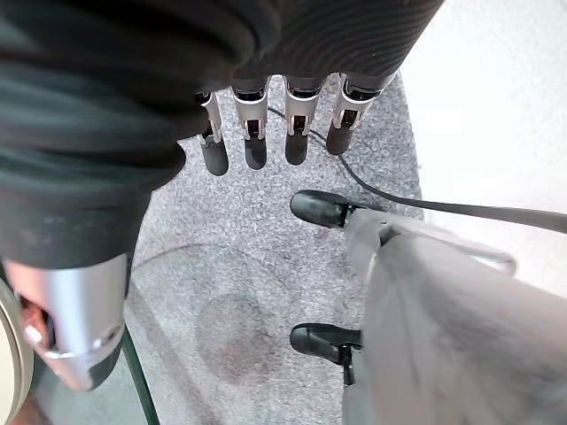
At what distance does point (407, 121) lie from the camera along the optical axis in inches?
22.64

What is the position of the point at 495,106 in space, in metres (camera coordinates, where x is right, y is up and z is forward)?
(0.450, 0.241, 0.561)

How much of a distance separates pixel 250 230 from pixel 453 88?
508 mm

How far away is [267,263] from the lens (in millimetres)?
647

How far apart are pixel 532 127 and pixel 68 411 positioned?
4.292 ft

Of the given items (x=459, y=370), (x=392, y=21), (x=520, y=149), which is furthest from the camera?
(x=520, y=149)

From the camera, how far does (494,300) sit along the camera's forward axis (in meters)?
0.134

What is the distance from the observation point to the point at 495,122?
0.565 metres

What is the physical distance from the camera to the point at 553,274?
0.597 metres

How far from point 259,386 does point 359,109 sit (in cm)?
73.3

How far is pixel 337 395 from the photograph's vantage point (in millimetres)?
689

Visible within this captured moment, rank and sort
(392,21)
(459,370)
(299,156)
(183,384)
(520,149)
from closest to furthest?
(392,21) < (459,370) < (299,156) < (520,149) < (183,384)

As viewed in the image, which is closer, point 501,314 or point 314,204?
point 501,314

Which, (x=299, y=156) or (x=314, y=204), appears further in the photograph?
(x=314, y=204)

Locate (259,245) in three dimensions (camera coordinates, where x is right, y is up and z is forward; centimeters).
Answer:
(-2.7, -4.4, 64.3)

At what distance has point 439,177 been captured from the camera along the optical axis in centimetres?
58.8

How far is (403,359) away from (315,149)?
506 mm

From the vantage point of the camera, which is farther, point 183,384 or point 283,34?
point 183,384

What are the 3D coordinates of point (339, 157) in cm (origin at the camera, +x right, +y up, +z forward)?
(14.5, 14.7, 58.8)

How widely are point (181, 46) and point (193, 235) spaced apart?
64.2 cm

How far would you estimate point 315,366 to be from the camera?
0.679 m

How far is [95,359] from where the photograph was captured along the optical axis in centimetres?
6.5

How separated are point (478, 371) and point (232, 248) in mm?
571
